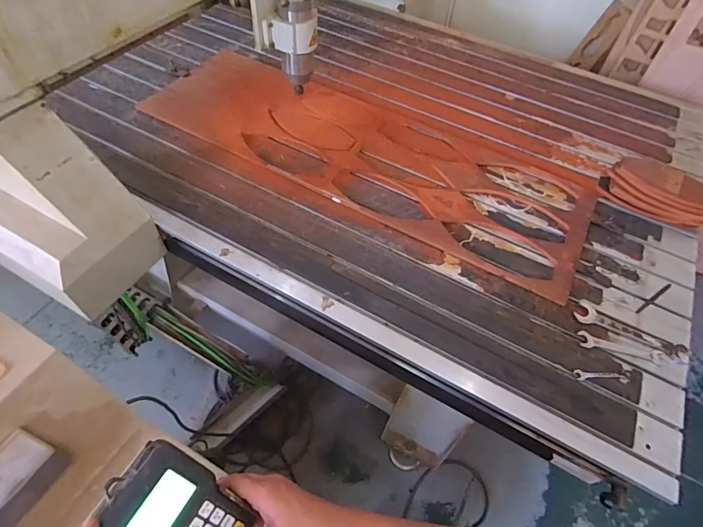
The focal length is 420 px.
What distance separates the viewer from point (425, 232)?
3.679 ft

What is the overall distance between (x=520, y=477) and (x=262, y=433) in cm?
92.0

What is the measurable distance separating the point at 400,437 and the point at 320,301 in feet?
2.51

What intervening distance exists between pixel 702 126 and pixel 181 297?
2.00 meters

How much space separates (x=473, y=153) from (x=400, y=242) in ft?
1.39

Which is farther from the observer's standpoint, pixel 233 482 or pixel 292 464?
pixel 292 464

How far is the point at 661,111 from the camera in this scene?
1518mm

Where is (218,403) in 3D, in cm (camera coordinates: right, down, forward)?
(-50.0, 52.8, 154.1)

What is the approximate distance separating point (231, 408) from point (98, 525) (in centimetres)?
121.0

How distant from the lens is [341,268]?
1017 millimetres

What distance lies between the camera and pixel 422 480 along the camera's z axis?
1.42 m

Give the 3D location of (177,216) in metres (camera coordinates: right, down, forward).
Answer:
(-0.446, -0.120, 1.061)

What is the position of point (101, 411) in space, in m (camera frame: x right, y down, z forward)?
(-0.336, 0.199, 0.553)

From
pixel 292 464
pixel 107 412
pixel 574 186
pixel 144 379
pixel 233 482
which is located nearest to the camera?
pixel 233 482

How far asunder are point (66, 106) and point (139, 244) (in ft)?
2.04

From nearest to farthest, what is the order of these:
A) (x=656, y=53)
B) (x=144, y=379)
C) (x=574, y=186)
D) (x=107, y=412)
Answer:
(x=107, y=412) → (x=574, y=186) → (x=144, y=379) → (x=656, y=53)

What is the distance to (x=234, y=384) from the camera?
1558mm

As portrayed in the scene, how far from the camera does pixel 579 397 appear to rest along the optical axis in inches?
33.99

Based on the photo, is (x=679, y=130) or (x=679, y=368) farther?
(x=679, y=130)

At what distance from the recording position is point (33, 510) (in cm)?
49.4

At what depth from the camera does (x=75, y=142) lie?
936 millimetres

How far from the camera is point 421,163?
128.1 centimetres

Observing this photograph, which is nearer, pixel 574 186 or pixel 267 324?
pixel 574 186
